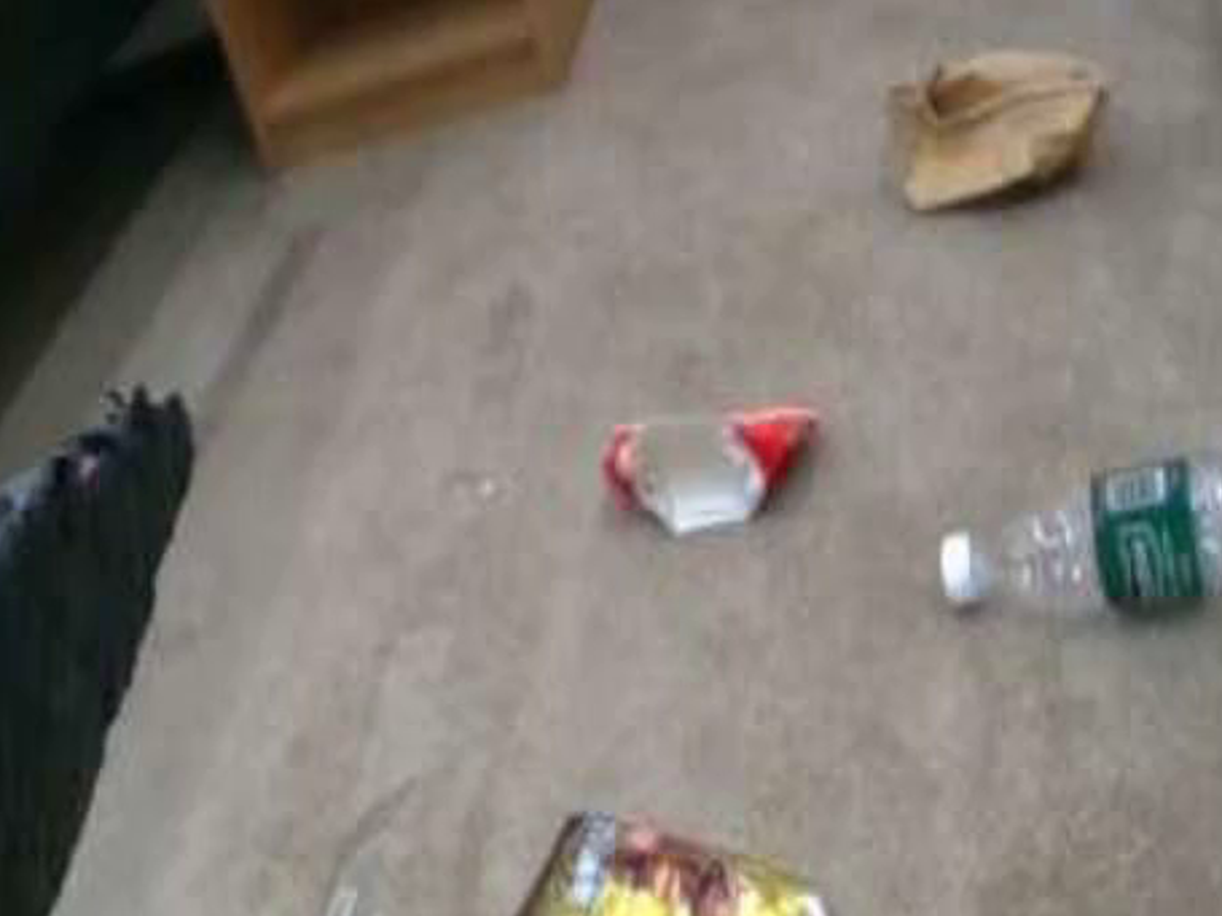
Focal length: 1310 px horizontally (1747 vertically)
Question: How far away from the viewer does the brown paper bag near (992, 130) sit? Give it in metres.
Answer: I'd estimate 1.093 m.

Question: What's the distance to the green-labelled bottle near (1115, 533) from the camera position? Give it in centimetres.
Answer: It's 73.8 cm away.

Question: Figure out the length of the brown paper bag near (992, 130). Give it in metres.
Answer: It's about 0.178 m long.

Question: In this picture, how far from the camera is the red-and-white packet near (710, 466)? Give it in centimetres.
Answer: It's roughly 94.5 cm from the lens.

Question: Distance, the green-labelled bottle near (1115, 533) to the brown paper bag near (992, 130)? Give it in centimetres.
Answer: Straight line: 42.8 cm.

